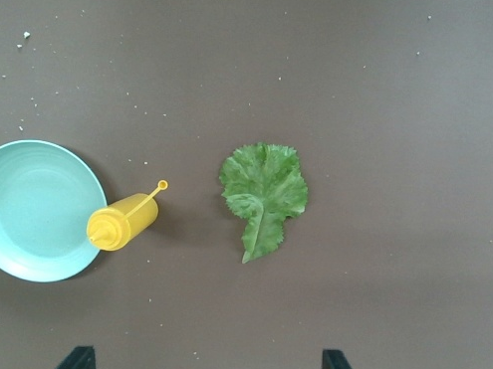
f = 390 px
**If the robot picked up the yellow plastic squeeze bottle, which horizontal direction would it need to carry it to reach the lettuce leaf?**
right

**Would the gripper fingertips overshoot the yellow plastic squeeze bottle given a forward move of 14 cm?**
no

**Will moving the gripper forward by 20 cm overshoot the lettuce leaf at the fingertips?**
no

